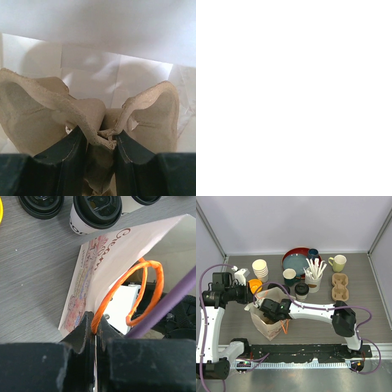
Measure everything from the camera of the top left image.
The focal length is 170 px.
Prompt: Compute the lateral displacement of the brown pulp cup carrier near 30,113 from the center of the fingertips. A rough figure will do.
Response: Left 6 centimetres

